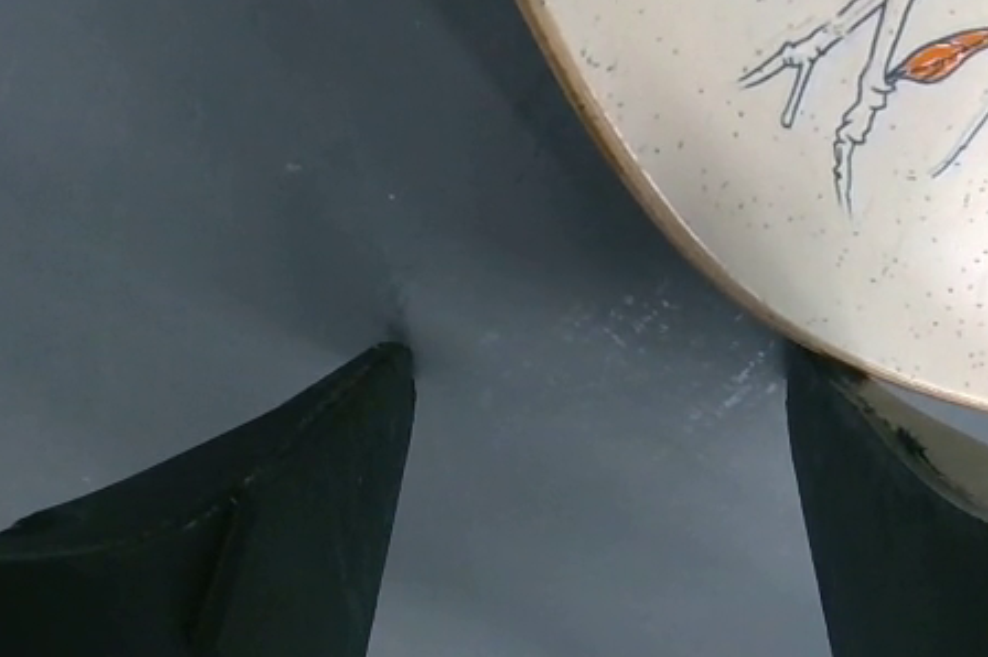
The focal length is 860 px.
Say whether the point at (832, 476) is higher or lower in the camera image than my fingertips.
The point at (832, 476) is lower in the camera image.
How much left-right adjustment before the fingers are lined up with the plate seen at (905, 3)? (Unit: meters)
About 0.037 meters right.
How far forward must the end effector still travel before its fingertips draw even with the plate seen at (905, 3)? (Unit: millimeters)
Approx. 8 millimeters.
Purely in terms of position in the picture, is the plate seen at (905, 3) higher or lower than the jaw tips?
The plate seen at (905, 3) is higher in the picture.
